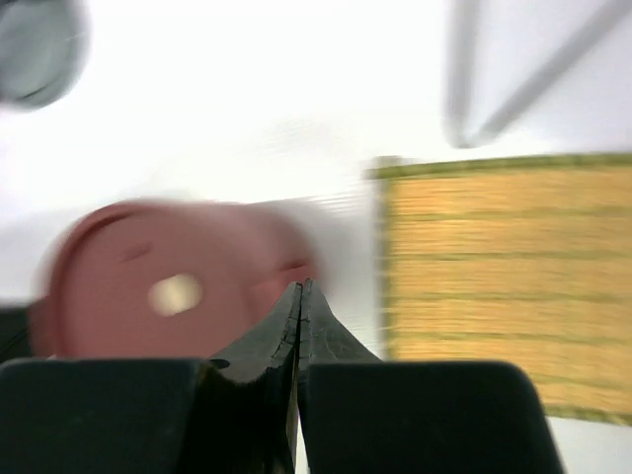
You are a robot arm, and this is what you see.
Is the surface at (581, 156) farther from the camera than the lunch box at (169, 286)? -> yep
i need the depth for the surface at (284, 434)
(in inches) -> 2.4 in
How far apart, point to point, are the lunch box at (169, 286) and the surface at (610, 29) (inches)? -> 14.0 in
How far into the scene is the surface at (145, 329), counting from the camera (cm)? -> 21.9 cm
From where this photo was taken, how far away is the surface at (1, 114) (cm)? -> 42.3 cm
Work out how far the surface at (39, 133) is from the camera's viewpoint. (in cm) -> 41.5 cm
